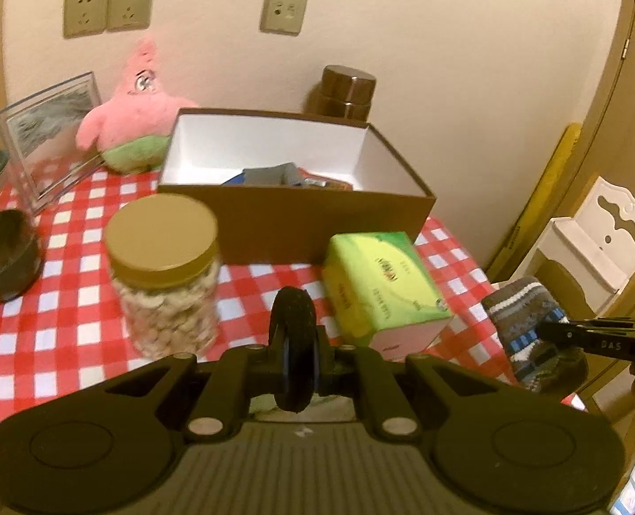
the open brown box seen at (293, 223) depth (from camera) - 384 mm
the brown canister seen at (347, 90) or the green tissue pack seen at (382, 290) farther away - the brown canister
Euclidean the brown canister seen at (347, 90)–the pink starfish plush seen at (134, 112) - 388 mm
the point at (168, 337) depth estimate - 269 mm
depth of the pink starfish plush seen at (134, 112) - 432 mm
